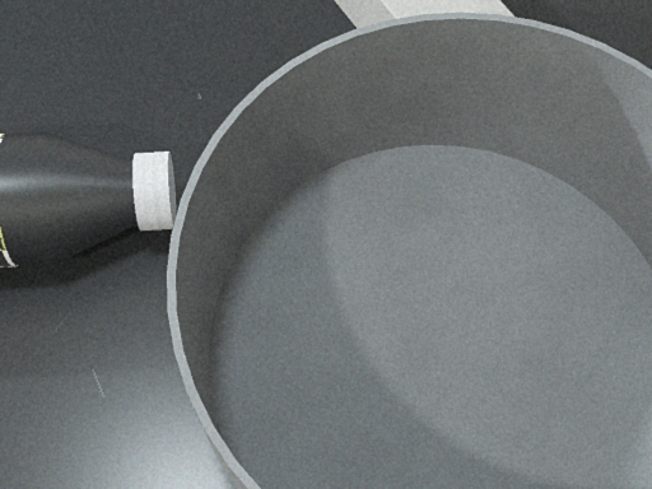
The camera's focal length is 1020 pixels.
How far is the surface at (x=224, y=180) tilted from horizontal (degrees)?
88°
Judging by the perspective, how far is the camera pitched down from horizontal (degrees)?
66°
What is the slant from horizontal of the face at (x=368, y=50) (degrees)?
89°
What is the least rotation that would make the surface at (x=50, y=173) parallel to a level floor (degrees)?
23°
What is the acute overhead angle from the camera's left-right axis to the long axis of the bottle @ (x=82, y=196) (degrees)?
5°
